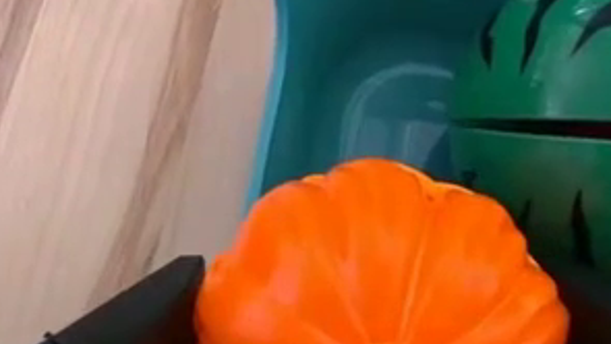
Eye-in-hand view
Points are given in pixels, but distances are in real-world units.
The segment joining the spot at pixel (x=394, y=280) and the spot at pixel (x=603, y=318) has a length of 2.6 centimeters.
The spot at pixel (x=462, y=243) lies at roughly 8.6 centimeters from the camera.
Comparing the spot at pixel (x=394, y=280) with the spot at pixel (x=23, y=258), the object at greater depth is the spot at pixel (x=23, y=258).
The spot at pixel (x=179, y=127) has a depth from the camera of 16.5 centimeters.
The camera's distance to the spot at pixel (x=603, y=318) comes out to 8.3 centimeters.
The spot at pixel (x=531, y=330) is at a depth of 8.2 centimeters.
